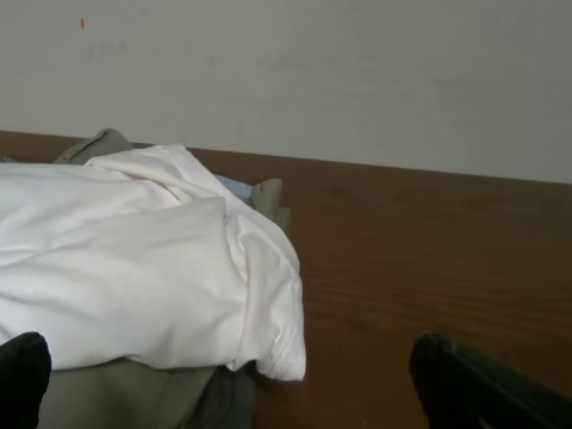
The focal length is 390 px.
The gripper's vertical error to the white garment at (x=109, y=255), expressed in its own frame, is 4.2cm down.
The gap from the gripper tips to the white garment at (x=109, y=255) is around 13.7cm.
